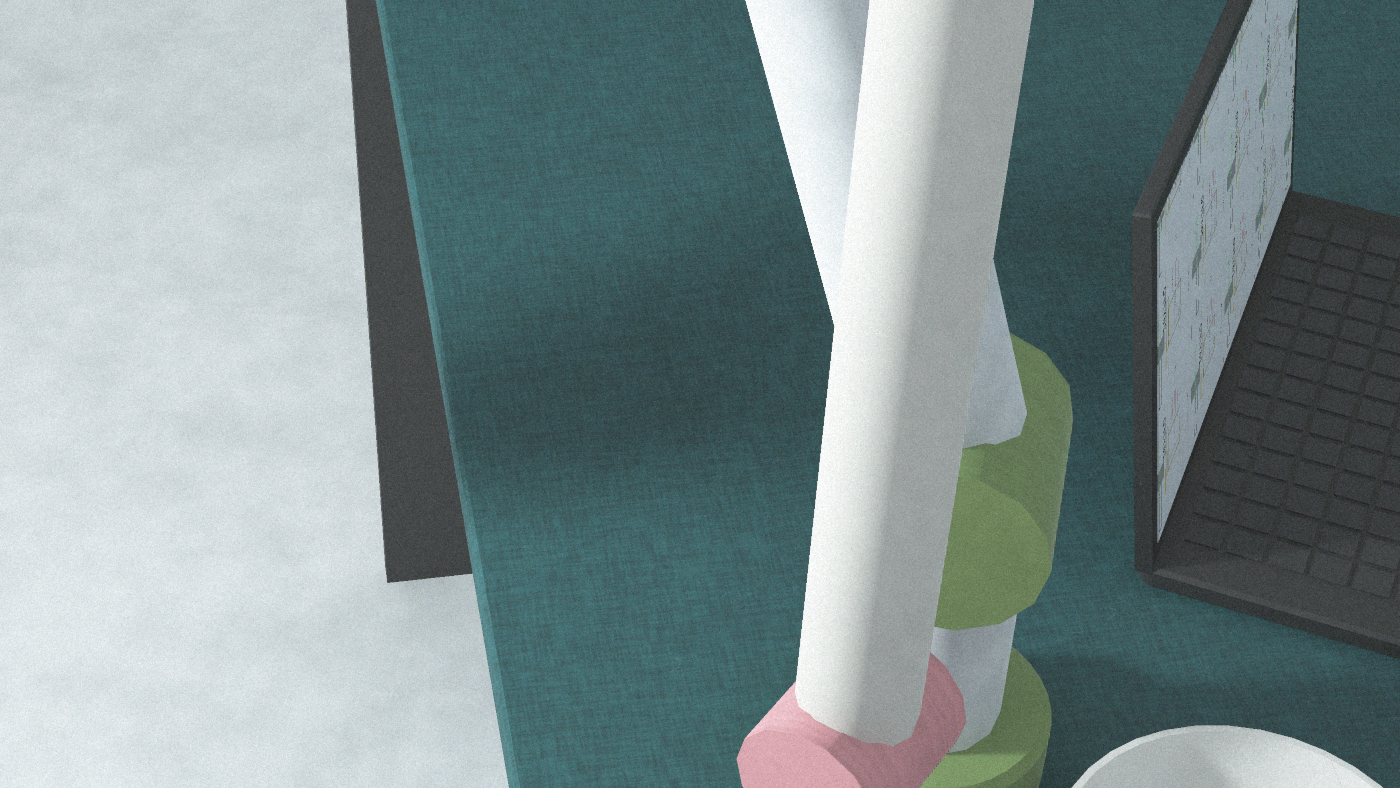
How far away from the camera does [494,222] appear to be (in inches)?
50.95

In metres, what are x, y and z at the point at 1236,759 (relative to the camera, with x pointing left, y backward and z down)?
(-0.214, -0.990, 0.146)

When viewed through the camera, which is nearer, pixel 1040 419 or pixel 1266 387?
pixel 1040 419

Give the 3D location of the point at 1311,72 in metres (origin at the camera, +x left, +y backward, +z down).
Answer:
(-0.351, -1.427, -0.185)

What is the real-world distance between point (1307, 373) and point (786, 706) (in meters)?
0.503

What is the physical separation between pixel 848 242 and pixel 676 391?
535mm

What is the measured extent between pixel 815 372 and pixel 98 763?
90.8 cm

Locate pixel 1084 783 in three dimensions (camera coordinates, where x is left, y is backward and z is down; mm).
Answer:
(-149, -964, 151)

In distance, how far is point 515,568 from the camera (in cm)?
110.5

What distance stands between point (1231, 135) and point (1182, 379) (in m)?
0.116

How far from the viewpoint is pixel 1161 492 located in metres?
1.091

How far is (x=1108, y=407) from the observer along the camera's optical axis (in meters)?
1.200

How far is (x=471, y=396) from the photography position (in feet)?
3.906

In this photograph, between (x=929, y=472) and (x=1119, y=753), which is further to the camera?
(x=1119, y=753)

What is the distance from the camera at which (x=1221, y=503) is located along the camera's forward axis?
1.133 metres

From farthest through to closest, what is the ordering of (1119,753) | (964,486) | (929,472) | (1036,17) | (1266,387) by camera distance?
(1036,17) > (1266,387) > (1119,753) > (964,486) > (929,472)

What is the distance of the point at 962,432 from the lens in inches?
27.95

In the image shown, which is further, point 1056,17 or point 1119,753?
point 1056,17

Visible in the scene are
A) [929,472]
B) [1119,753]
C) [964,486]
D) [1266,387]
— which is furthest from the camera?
[1266,387]

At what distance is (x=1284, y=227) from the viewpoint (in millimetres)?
1294

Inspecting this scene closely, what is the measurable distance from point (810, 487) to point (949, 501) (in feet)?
1.402

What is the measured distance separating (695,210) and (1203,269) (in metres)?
0.306

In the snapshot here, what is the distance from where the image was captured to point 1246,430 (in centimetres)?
117.2
